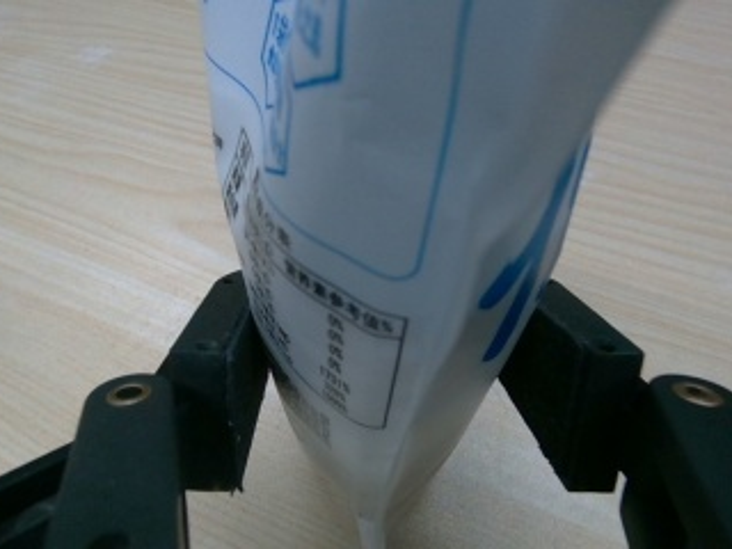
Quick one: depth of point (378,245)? Its depth is about 5.1 cm.
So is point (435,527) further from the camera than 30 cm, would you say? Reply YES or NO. NO
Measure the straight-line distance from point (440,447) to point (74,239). They're about 18.3 cm apart.
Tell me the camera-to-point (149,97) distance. 26.4 cm, roughly.
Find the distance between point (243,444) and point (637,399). Around 6.0 cm, point to point.
